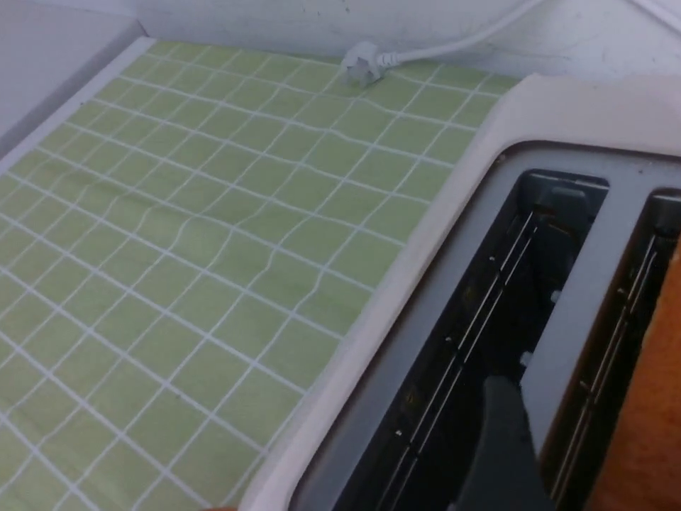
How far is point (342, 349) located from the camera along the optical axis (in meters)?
0.21

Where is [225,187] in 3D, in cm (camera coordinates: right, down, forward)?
(-9.9, -5.9, 57.6)

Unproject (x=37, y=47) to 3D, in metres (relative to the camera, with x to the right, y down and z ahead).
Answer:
(-0.413, -0.285, 0.932)

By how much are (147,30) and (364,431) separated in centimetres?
81.2

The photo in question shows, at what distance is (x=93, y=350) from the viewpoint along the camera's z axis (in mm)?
500

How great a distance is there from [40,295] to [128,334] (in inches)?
4.93

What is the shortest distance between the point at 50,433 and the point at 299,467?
34.2 centimetres

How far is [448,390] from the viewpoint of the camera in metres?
0.20

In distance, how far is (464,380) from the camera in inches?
8.28

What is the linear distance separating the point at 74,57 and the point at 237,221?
0.47 m

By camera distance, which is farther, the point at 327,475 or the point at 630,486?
the point at 327,475

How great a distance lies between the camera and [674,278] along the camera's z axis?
0.12m

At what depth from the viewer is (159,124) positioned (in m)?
0.70

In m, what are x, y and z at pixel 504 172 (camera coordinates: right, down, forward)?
(0.061, -0.031, 0.238)

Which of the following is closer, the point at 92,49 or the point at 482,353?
the point at 482,353

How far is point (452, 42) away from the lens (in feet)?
1.73

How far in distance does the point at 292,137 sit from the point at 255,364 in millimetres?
240

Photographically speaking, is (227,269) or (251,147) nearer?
(227,269)

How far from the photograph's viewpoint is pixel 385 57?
584 mm

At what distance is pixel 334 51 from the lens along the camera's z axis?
2.127ft

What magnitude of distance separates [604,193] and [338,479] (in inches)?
5.14

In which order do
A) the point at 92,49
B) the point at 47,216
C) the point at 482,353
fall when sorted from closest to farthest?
1. the point at 482,353
2. the point at 47,216
3. the point at 92,49

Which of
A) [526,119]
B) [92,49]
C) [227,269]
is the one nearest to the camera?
[526,119]
